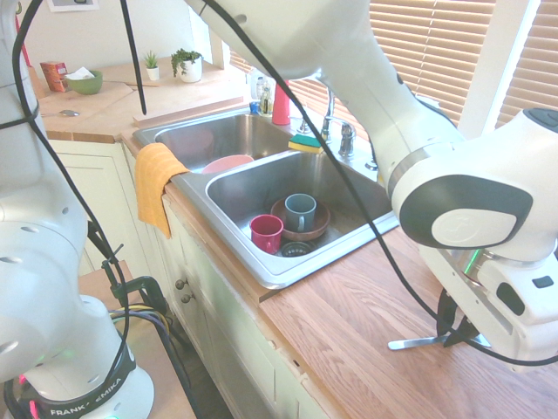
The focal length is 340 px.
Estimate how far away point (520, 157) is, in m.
0.280
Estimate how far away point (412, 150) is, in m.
0.329
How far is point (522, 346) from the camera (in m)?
0.343
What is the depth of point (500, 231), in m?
0.295
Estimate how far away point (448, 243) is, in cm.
30.9
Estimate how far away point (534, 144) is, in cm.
27.7
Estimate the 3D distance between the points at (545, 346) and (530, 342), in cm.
1.8
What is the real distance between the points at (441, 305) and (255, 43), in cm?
43.5
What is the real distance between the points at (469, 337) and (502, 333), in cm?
7.6
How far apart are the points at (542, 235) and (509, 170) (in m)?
0.083
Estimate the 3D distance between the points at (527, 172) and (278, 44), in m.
0.228
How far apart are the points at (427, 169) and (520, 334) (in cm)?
20.6
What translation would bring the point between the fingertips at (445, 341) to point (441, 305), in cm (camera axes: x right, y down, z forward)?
-1.7, -6.0, -2.1
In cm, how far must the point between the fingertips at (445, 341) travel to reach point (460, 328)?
6.6
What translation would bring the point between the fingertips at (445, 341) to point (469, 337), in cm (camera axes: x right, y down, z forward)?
0.1, -2.9, -6.1
